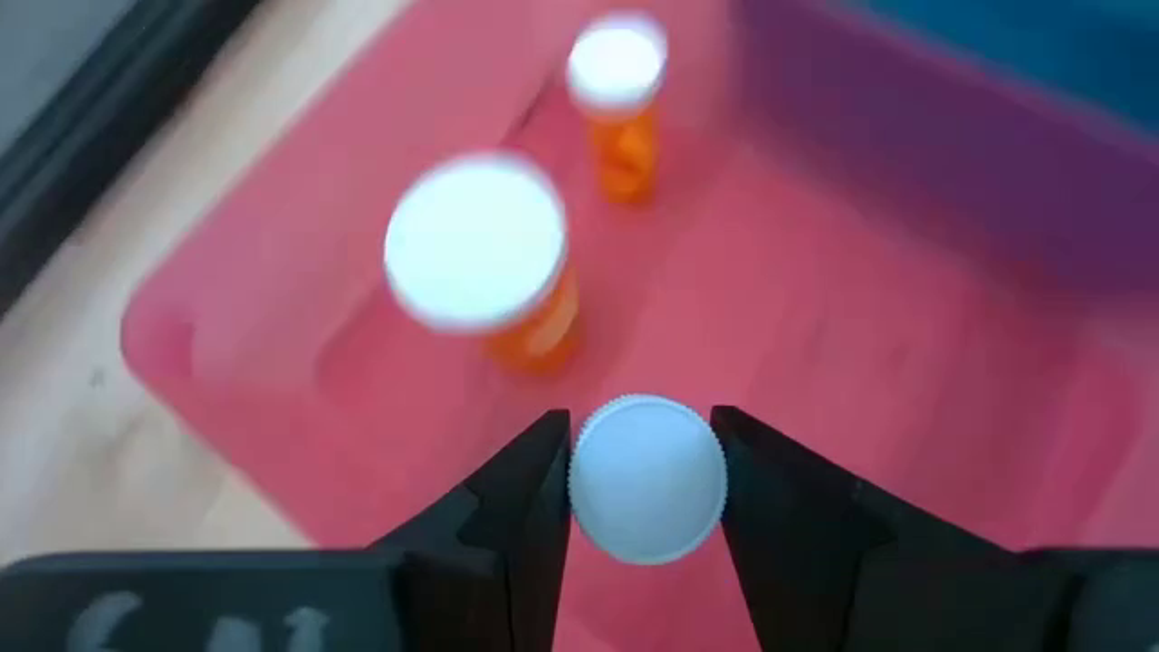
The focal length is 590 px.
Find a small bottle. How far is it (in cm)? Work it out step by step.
Pixel: (647, 479)
Endpoints: (648, 395), (648, 564)
Size in pixels = 564 - 395 = 169 px
Physical size ≈ 2.6 cm
Distance = focal length * physical size / size in pixels = 590 * 2.6 / 169 = 9.1 cm
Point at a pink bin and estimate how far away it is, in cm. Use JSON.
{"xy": [870, 308], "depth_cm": 19.9}
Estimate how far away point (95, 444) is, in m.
0.215
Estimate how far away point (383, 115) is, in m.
0.188
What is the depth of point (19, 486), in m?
0.214
